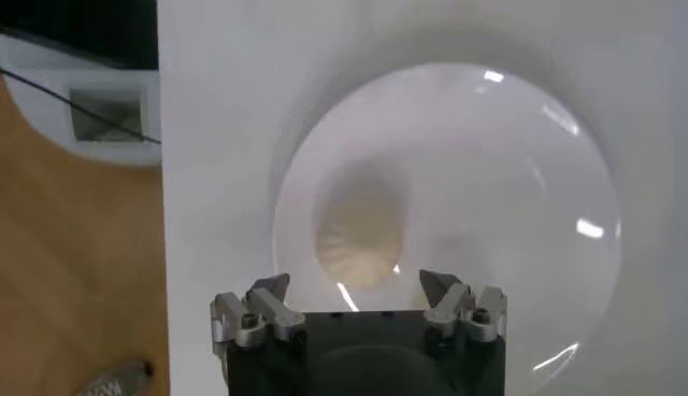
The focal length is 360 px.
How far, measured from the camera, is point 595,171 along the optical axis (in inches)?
12.64

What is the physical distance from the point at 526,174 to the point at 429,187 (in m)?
0.094

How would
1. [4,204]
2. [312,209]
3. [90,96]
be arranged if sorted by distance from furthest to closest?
[4,204], [90,96], [312,209]

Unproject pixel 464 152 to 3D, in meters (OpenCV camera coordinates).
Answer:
(0.113, -0.050, 0.337)

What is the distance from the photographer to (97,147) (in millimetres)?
874

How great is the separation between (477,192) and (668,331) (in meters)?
0.241

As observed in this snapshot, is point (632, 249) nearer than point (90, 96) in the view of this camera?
Yes

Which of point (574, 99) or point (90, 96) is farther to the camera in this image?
point (90, 96)

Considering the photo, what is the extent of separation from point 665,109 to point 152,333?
131.4 cm

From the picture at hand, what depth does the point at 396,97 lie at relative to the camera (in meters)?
0.320

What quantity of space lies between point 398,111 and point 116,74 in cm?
80.3

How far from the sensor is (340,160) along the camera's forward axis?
12.99 inches

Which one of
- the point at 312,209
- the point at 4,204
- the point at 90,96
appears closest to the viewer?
the point at 312,209

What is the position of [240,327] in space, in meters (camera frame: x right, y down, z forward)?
(-0.044, 0.051, 0.146)

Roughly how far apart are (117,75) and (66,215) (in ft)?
1.809

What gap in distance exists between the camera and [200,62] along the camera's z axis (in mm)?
339

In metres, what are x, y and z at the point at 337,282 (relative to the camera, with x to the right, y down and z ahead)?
(-0.009, 0.075, 0.340)

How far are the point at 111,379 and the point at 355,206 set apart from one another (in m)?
1.171

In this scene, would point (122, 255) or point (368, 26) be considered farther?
point (122, 255)

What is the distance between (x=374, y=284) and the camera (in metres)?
0.343

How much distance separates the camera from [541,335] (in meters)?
0.344

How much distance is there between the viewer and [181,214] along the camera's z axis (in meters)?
0.344

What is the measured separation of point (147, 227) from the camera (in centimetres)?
110.2
